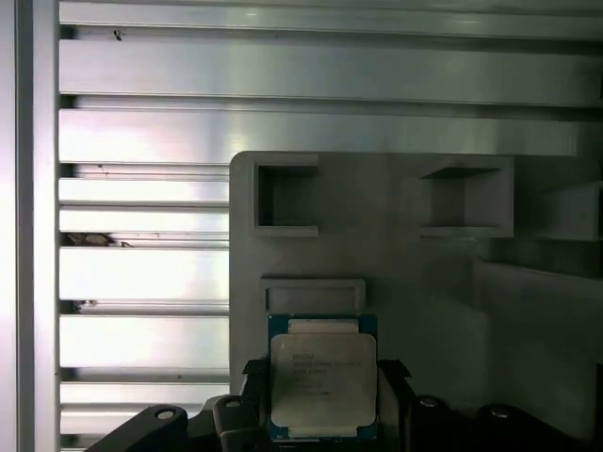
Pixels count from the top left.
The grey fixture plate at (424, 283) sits 21.4 cm from the camera.
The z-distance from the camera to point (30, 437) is 21.5 cm.
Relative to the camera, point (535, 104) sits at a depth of 22.0 cm.
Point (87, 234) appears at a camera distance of 21.7 cm.
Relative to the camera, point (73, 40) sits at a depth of 21.2 cm.
